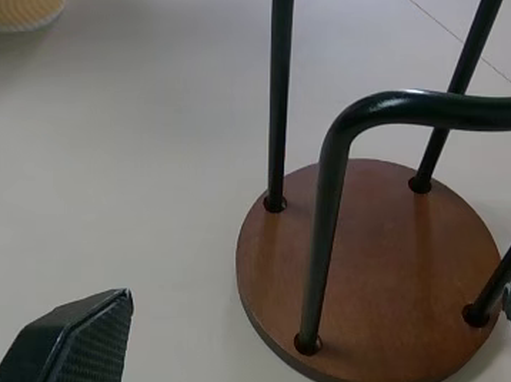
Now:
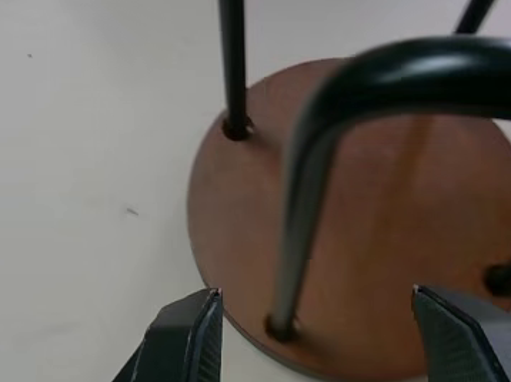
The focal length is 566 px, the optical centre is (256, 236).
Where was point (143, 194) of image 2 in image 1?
hidden
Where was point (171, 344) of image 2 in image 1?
on the gripper
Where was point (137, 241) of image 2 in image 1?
hidden
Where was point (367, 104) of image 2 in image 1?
on the gripper
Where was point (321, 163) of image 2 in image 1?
on the gripper
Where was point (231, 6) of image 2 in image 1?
moved
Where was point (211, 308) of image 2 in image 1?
on the gripper
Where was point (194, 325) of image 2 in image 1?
on the gripper
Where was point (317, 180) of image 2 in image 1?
on the gripper
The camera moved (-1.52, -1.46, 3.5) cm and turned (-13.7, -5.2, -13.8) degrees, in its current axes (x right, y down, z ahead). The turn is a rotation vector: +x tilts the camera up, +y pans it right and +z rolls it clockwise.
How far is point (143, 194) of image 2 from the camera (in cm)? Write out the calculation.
Same point in image 1: hidden, so can't triangulate
Estimated depth ≈ 17.5 cm
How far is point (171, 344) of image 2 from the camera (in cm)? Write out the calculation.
Same point in image 1: it moves with the camera, so can't triangulate
Estimated depth ≈ 7.3 cm
